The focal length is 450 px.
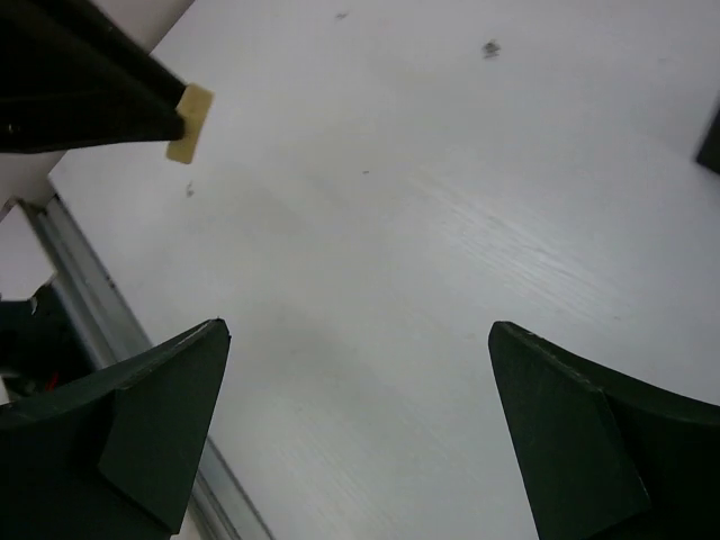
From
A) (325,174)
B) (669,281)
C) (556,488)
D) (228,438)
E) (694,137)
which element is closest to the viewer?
(556,488)

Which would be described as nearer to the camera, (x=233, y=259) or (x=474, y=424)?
(x=474, y=424)

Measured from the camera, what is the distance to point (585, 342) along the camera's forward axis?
29.6 centimetres

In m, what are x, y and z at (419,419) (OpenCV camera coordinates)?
(0.046, 0.110, 0.322)

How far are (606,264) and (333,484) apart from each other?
9.99 inches

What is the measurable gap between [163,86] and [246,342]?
0.826ft

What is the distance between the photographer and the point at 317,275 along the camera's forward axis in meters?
0.40

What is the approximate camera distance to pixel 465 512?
0.950 ft

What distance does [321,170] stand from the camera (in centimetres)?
44.3

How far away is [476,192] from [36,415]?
0.34 metres

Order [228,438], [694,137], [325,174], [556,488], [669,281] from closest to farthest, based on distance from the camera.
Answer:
[556,488]
[669,281]
[694,137]
[228,438]
[325,174]

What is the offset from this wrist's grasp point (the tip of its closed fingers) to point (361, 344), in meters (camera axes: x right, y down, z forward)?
(0.005, 0.041, 0.211)

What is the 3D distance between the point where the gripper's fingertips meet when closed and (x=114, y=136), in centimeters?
14.7

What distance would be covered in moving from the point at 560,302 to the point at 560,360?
0.23 metres

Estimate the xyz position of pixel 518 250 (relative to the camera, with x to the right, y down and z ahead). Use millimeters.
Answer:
(123, -14, 336)

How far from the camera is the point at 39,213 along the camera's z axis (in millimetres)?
651

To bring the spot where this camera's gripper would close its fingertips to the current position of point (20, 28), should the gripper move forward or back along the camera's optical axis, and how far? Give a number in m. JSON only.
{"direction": "forward", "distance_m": 0.022}

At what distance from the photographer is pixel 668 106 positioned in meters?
0.33

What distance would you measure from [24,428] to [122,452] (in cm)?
2.8

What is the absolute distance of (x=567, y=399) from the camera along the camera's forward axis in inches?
3.64

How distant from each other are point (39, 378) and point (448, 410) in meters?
0.43

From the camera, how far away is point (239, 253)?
44.8cm

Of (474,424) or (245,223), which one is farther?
(245,223)

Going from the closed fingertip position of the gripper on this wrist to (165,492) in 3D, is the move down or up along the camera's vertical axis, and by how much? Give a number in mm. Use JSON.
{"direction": "down", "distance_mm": 33}

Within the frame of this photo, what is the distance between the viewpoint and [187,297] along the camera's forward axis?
0.46 meters

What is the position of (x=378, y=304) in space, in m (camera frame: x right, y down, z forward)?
(0.019, 0.030, 0.367)
